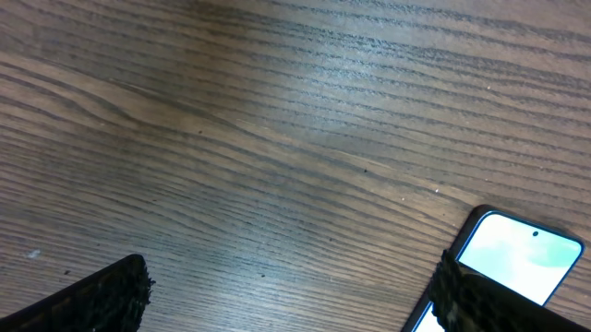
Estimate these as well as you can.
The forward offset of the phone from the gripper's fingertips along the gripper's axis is 6 cm.
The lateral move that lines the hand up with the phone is 13 cm to the right.
